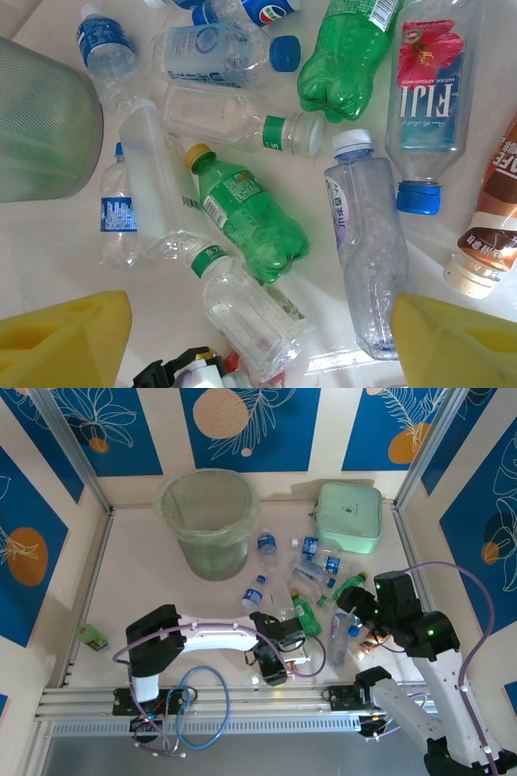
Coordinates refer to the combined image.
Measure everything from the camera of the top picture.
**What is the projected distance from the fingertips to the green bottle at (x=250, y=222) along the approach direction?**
0.175 metres

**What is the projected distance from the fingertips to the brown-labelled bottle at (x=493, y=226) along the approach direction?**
0.116 metres

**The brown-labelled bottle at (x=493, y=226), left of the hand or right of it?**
Right

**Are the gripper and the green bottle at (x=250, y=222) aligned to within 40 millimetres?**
No

